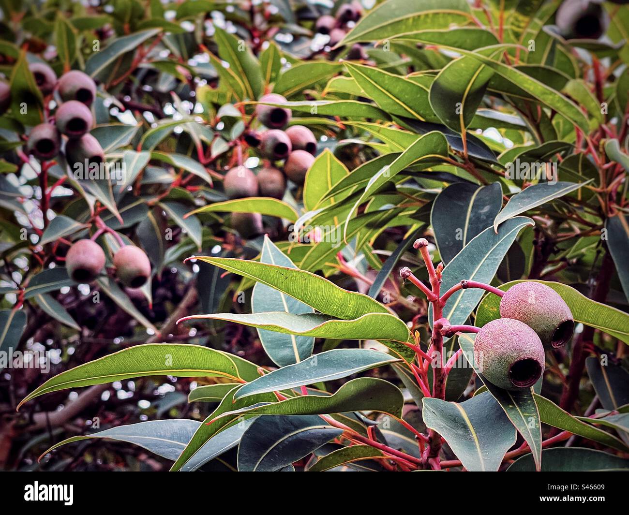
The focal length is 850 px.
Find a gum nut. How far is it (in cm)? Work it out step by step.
Position in the image: (540, 312)
Edge pixels: (508, 289), (572, 335)
Apparent size = √((572 − 508)² + (335 − 289)²) = 79 px
True size ≈ 3.2 cm
Depth = focal length × true size / apparent size = 850 × 3.2 / 79 = 34.4 cm
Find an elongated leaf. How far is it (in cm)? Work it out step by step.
Position in the image: (150, 366)
Edge pixels: (19, 404), (255, 366)
Apparent size = √((255 − 19)² + (404 − 366)²) = 239 px
True size ≈ 10.3 cm
Depth = focal length × true size / apparent size = 850 × 10.3 / 239 = 36.6 cm
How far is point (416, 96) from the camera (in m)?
0.465
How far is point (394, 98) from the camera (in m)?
0.464
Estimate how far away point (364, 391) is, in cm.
38.1
